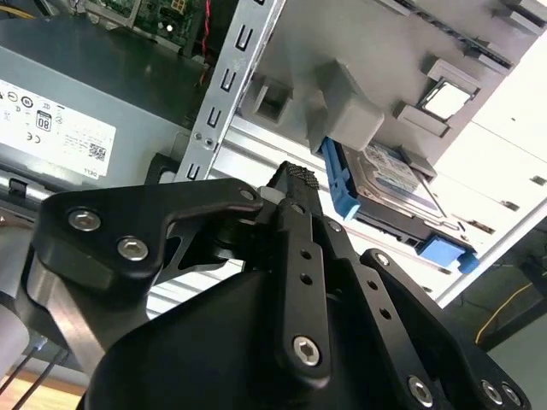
Of point 200,234 and point 479,97, the camera is closer to point 200,234.
distance from point 359,209 to point 244,126 is roughly 18.4 centimeters
Measured point to point, point 479,97 and point 325,67 are 15.7 centimeters apart.
Looking through the camera, point 390,343 is about 7.3 centimeters away.
The range from the camera to point 325,67 is 32.7 centimeters.
Of point 244,126 and point 359,209, the camera is closer to point 359,209.
